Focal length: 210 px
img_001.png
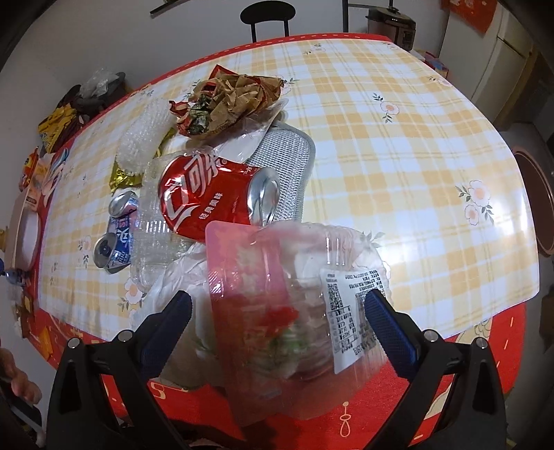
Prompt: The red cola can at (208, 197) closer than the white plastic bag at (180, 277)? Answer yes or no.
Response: no

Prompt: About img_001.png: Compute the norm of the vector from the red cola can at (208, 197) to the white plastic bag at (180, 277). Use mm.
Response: 77 mm

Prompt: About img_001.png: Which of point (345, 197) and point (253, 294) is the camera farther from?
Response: point (345, 197)

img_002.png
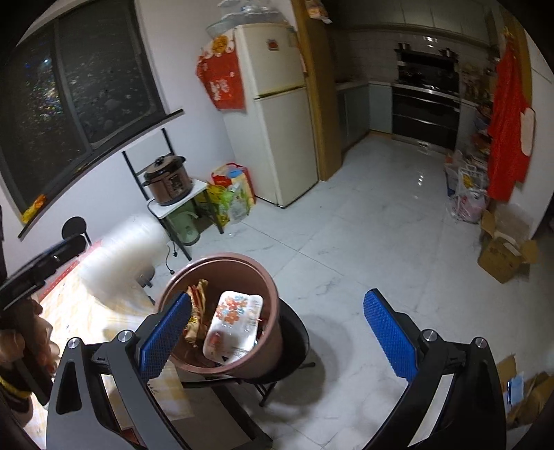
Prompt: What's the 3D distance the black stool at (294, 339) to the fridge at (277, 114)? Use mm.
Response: 1258 mm

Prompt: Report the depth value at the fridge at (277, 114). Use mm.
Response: 1231 mm

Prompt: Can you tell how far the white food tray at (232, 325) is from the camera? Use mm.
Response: 402 mm

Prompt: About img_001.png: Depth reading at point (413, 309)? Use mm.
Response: 171 mm

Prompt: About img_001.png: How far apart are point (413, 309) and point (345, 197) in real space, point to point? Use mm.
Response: 139 mm

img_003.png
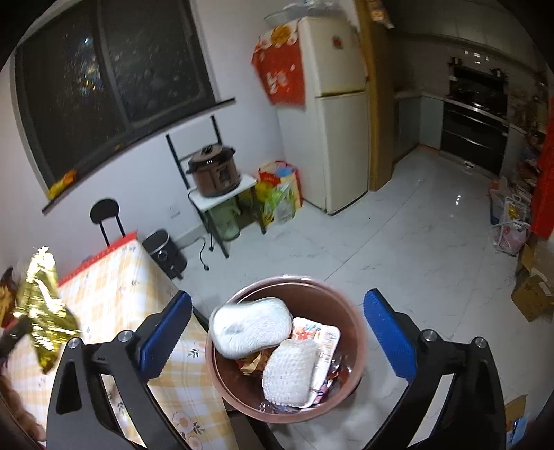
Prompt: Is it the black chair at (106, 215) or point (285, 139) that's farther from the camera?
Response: point (285, 139)

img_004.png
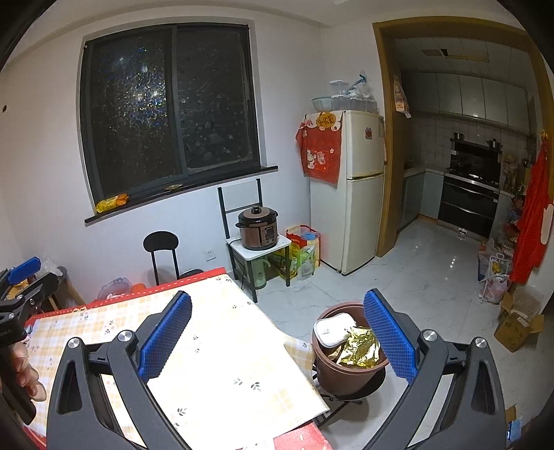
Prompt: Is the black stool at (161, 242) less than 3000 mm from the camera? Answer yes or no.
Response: yes

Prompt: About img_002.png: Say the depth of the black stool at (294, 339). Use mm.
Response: 537 mm

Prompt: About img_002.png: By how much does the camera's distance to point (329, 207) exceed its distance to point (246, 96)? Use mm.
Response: 453 mm

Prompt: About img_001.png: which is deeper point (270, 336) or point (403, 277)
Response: point (403, 277)

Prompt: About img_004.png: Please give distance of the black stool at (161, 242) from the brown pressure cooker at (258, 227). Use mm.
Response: 635 mm

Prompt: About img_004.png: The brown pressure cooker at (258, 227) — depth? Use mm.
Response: 1417 mm

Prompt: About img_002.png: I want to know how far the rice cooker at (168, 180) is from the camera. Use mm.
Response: 1117 mm

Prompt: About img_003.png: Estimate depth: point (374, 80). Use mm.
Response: 1076 mm

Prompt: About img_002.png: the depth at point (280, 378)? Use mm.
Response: 467 mm

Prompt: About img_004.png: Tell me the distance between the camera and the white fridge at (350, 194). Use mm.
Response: 1490 mm

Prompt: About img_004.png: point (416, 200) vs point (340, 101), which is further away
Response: point (416, 200)

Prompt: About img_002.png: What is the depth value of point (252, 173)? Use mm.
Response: 1645 mm

